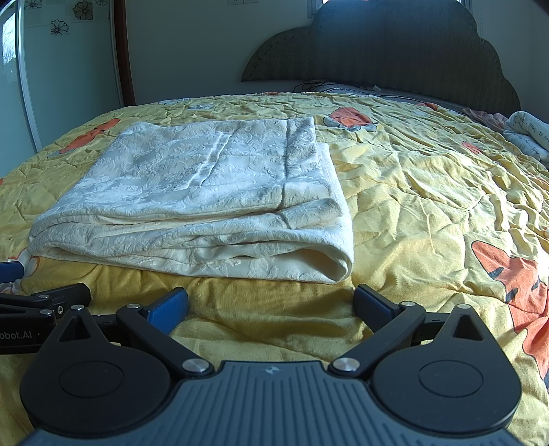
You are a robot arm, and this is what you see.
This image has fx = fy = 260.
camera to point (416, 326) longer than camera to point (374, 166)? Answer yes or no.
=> No.
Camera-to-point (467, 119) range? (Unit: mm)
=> Approx. 523 mm.
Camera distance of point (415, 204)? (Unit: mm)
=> Approx. 208 mm.
